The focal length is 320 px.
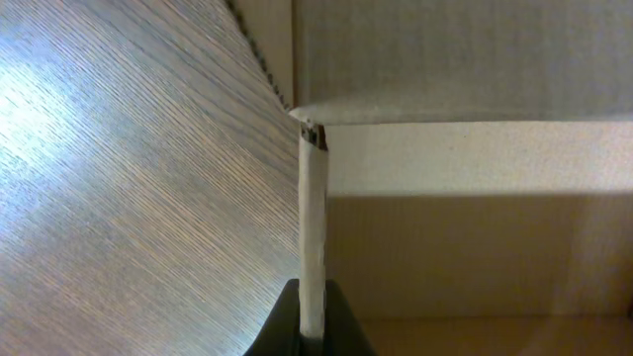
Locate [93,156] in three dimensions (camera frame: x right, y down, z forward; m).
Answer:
(-0.135, -0.012, 0.195)

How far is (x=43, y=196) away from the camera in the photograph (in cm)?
20.3

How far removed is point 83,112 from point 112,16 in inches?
2.28

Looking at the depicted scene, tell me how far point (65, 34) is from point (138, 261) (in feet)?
0.466

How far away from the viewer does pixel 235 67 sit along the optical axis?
0.178 metres

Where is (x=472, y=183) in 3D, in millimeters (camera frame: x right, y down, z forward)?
(83, 3, 167)

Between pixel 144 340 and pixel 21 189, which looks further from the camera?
pixel 144 340

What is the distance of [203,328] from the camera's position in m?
0.220

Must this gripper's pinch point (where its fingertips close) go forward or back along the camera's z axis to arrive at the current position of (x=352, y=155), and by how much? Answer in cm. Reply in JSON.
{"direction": "forward", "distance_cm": 6.8}

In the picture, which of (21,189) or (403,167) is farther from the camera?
(21,189)

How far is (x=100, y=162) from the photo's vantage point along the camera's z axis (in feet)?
0.642

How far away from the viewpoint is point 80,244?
0.210 m

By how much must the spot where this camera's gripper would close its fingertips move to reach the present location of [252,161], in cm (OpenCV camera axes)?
(-3.6, -4.4, 9.6)

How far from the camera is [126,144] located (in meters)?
0.192

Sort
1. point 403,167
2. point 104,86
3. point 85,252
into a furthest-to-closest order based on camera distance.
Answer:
point 85,252 → point 104,86 → point 403,167

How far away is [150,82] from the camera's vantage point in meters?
0.183

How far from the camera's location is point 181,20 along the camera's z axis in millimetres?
174

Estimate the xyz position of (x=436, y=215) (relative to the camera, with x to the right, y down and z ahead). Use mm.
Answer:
(66, 21, 172)

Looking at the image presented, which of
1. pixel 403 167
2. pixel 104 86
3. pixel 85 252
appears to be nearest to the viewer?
pixel 403 167

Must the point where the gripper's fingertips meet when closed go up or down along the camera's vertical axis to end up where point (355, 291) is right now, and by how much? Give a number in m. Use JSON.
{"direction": "down", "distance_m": 0.030}

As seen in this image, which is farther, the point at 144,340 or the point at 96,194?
the point at 144,340

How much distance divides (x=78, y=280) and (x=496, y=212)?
267 millimetres

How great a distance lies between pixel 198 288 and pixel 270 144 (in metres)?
0.109

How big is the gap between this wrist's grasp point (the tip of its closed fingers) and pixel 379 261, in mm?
91

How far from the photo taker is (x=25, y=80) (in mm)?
186

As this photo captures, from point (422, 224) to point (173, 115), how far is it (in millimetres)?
154

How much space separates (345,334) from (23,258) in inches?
10.03
